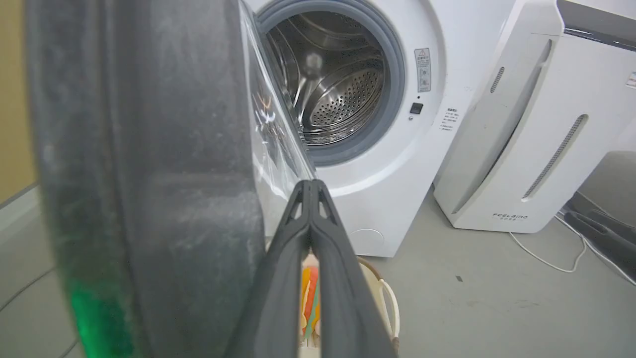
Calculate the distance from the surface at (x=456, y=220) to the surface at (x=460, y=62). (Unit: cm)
~67.2 centimetres
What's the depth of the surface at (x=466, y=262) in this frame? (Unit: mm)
~805 millimetres
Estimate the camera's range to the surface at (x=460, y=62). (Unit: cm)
~43.4 centimetres
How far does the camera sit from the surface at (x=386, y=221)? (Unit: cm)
~65.5 centimetres
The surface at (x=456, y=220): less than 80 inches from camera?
yep
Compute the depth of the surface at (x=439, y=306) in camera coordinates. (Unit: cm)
~66.1 centimetres
